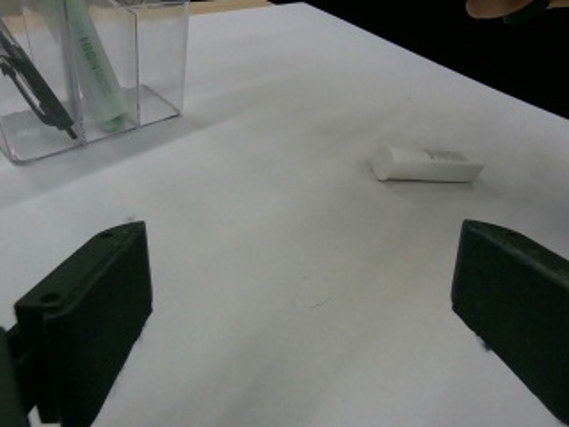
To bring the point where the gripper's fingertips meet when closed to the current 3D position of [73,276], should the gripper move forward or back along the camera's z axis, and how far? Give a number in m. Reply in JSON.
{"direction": "back", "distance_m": 0.045}

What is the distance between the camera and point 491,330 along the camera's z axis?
8.6 cm

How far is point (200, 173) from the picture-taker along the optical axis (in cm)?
26.0

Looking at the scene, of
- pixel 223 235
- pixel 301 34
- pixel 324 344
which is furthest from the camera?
pixel 301 34

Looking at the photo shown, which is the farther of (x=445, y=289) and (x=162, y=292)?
(x=445, y=289)

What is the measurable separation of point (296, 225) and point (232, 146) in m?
0.089

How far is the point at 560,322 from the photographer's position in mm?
69

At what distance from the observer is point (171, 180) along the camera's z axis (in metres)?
0.249

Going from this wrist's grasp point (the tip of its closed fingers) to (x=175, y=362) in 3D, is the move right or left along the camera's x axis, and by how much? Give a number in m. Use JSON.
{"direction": "left", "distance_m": 0.053}

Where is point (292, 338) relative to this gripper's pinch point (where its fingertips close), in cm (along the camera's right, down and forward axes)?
(-0.2, 5.3, 7.2)

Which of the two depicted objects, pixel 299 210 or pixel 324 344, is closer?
pixel 324 344

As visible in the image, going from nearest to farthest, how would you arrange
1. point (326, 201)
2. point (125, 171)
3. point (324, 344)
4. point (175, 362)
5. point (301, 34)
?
1. point (175, 362)
2. point (324, 344)
3. point (125, 171)
4. point (326, 201)
5. point (301, 34)

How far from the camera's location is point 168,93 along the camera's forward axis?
0.281 m

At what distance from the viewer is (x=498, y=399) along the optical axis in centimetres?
18.7

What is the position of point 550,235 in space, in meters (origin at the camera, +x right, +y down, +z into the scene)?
(0.202, 0.017, 0.298)

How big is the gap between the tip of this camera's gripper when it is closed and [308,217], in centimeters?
13.9

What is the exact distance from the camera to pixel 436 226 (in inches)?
10.83

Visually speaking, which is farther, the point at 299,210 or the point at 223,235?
the point at 299,210

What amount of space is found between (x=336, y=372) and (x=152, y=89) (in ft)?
0.714

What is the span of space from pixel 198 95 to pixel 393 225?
201 mm

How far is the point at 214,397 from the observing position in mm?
158

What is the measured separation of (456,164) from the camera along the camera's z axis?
303 mm

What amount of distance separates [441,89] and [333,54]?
0.463ft

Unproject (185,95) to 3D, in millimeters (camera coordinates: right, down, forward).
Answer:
(-86, -103, 334)

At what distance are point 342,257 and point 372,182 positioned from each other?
89 mm

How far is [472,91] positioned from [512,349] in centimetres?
49.3

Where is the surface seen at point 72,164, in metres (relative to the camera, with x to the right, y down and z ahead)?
(-0.134, -0.031, 0.239)
